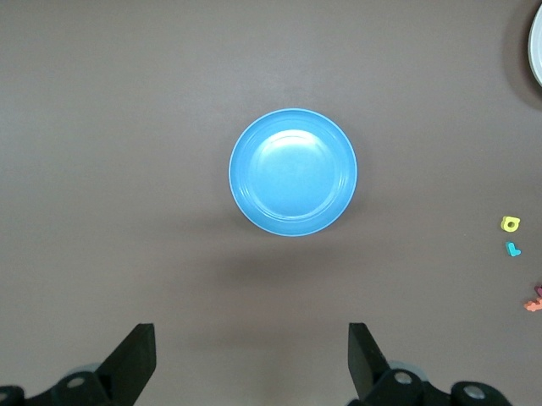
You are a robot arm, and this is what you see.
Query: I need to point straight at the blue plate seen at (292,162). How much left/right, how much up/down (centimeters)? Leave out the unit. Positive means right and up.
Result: [4.0, 10.0]
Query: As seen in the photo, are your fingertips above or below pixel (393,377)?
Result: above
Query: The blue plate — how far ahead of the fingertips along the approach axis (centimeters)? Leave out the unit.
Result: 36.8
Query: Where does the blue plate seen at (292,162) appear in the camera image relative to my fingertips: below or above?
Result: above
